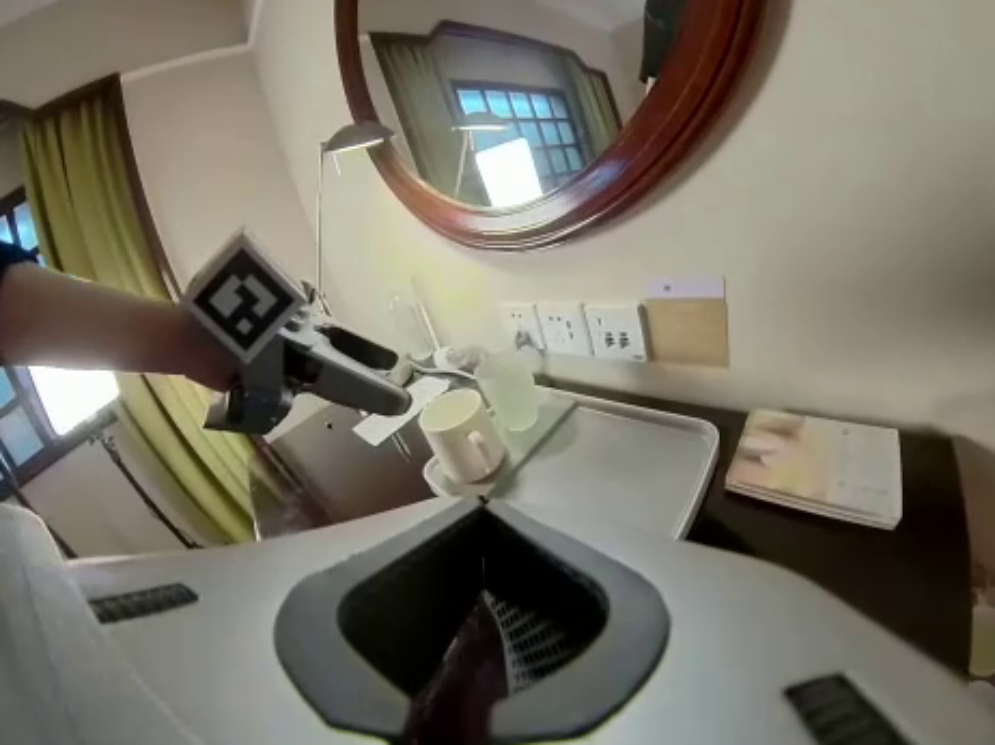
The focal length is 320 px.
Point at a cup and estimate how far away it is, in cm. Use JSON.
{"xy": [461, 431], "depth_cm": 35.5}
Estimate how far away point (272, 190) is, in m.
1.15
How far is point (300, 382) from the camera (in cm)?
23.2
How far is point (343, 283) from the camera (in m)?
1.30
